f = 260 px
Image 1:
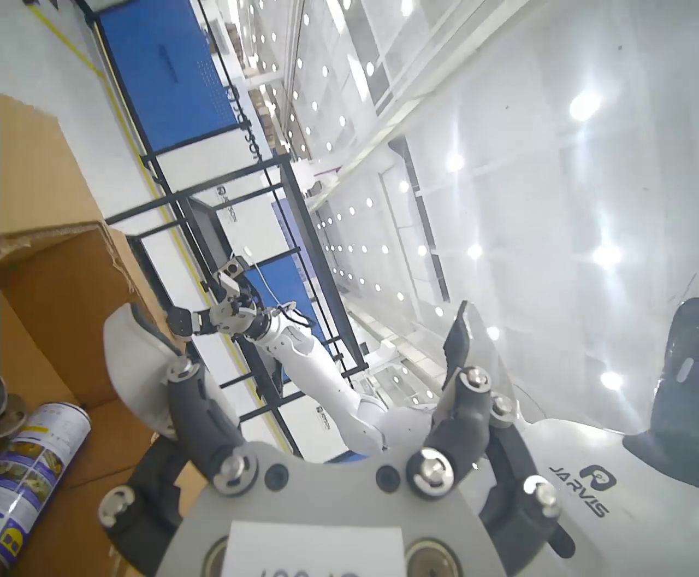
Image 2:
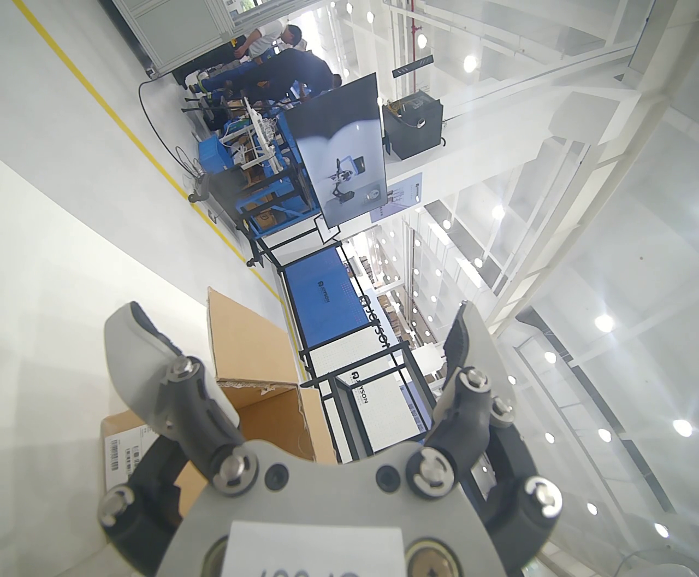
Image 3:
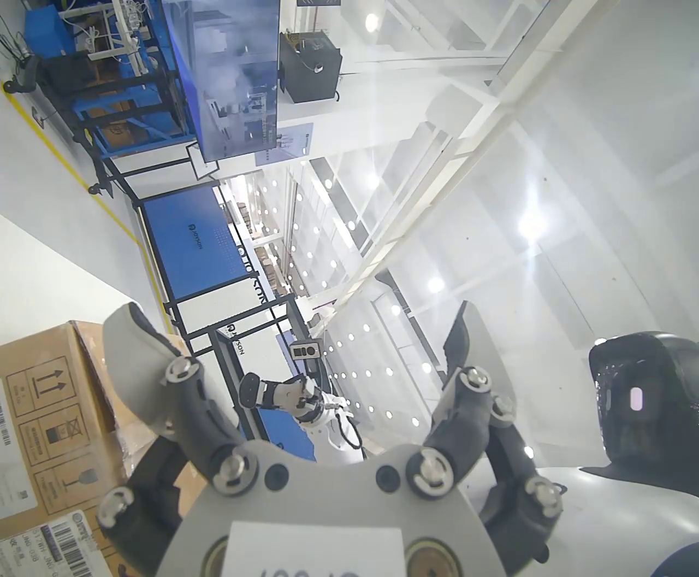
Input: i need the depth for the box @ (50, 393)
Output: 0.17 metres
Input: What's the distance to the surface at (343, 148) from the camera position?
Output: 4.22 metres
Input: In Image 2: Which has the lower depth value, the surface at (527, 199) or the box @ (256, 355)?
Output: The box @ (256, 355)
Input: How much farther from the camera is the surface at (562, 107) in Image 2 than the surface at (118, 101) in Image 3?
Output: 1.47 metres
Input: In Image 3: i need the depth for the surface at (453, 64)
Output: 4.13 metres
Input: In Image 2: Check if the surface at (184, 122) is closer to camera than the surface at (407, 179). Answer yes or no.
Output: Yes
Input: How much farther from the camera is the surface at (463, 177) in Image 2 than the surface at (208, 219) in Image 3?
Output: 0.56 metres
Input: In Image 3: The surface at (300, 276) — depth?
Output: 7.40 metres
